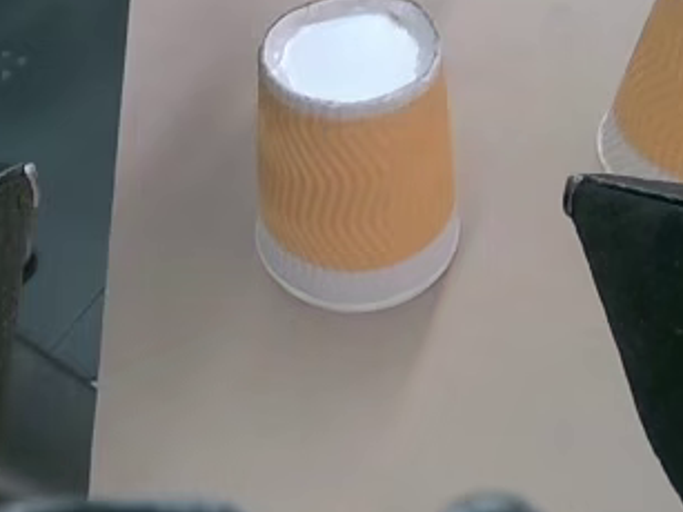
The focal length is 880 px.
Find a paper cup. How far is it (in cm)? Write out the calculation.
Pixel: (357, 223)
Edges: (259, 152), (450, 152)
Apparent size = 450 - 259 = 191 px
Real size: about 5.9 cm
Distance from the camera = focal length * real size / apparent size = 880 * 5.9 / 191 = 27.2 cm
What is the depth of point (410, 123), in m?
0.251
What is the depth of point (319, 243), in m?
0.283
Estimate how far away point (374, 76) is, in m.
0.251
